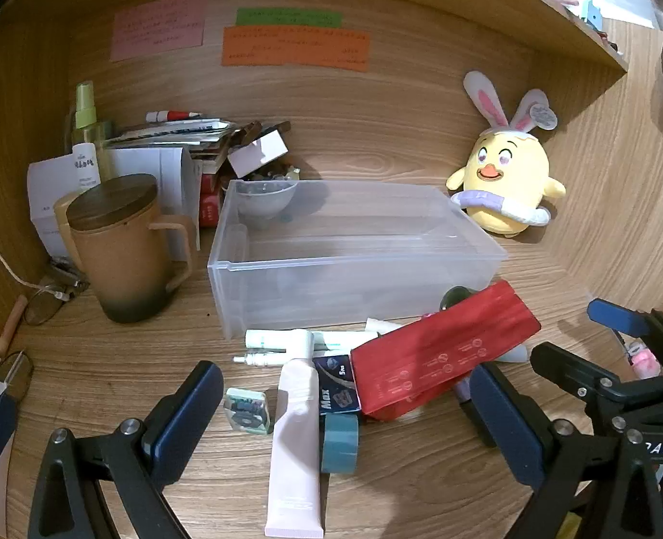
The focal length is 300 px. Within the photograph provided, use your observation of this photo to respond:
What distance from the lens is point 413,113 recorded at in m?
0.418

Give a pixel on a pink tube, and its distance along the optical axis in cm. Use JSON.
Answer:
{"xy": [294, 450], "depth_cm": 15.3}

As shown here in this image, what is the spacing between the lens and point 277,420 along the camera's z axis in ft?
0.562

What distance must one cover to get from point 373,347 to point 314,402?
0.190 ft

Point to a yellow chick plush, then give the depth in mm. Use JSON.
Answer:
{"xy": [508, 185], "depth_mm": 366}

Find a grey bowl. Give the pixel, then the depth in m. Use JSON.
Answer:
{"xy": [265, 199], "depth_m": 0.331}

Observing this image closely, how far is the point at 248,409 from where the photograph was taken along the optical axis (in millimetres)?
160

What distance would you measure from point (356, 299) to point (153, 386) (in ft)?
0.592

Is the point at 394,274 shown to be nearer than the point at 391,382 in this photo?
No

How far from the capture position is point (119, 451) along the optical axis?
0.052m

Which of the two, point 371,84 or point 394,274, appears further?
point 371,84

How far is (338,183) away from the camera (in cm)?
33.5

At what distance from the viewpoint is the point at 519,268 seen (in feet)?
1.201

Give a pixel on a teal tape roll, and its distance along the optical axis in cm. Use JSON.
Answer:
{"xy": [340, 443], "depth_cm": 14.1}

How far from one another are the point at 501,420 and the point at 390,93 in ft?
1.489

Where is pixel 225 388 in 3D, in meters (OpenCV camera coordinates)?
(-0.080, 0.087, 0.196)

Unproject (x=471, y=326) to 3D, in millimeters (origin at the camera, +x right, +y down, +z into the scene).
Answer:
(91, 37, 175)

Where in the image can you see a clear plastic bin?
(347, 262)

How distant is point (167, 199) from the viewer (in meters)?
0.261

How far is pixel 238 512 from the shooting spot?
0.412ft

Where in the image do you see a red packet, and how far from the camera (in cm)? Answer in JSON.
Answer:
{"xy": [443, 354], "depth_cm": 17.1}

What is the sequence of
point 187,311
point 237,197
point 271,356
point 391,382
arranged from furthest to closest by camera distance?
point 237,197
point 187,311
point 271,356
point 391,382

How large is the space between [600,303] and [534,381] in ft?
0.318
